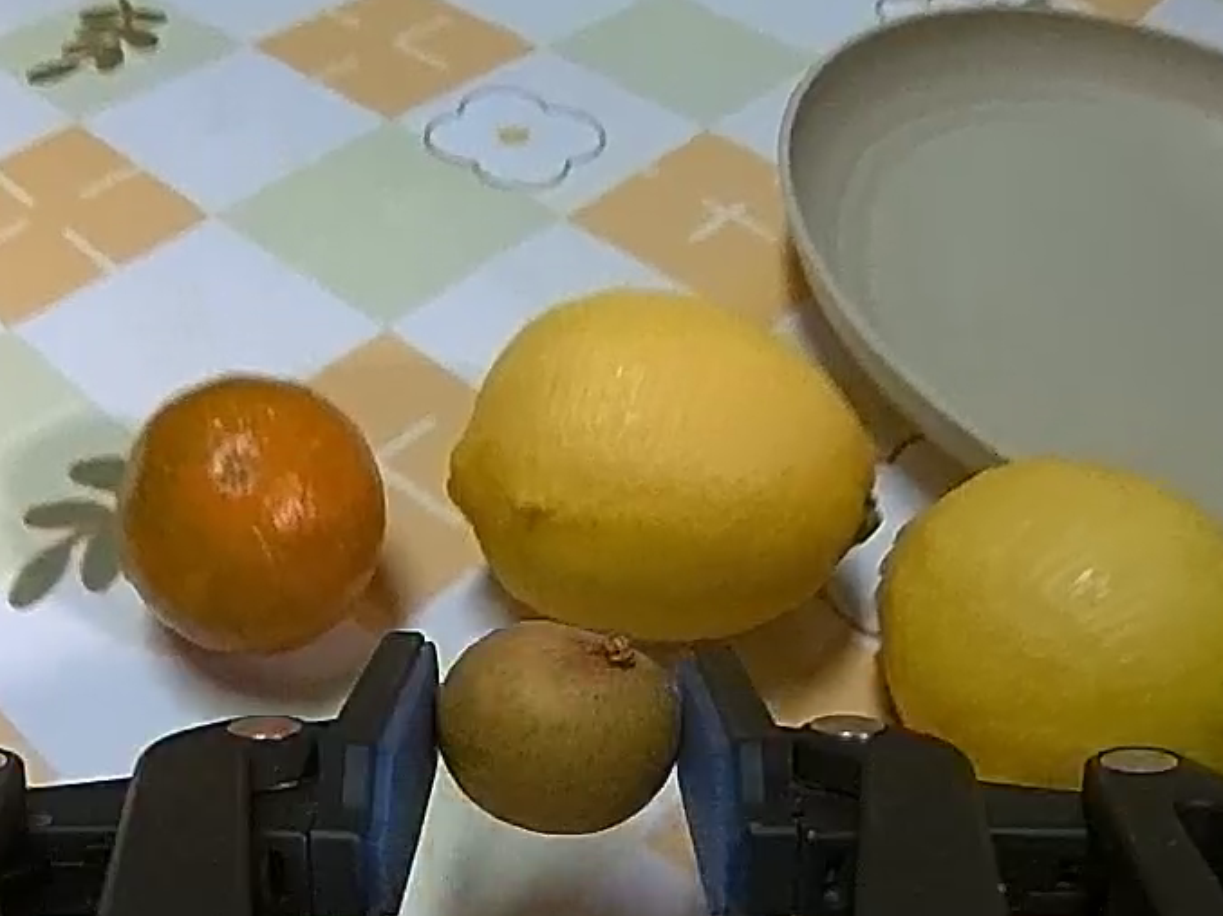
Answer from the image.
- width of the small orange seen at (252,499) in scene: 4.1 cm.
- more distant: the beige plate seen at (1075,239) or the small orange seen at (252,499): The beige plate.
